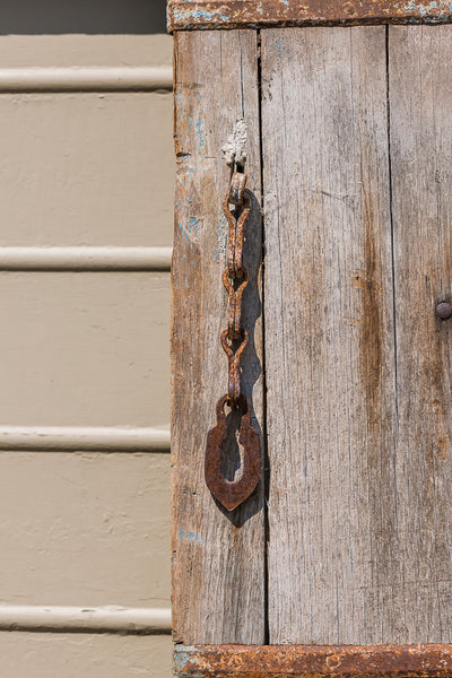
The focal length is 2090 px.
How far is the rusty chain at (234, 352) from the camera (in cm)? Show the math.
Edge pixels: (234, 171), (234, 510)
True span: about 29.3 cm
Span in the image = 510 - 171 = 339 px
Depth = focal length * true span / span in the image = 2090 * 29.3 / 339 = 180.6 cm
